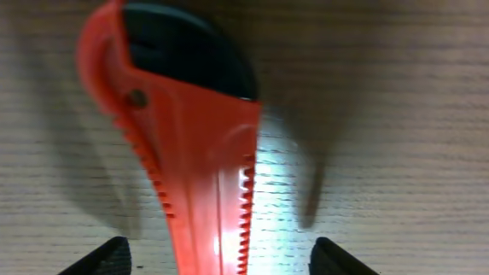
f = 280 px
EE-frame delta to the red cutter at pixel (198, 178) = 0 cm left; 4 cm up; 1 cm back
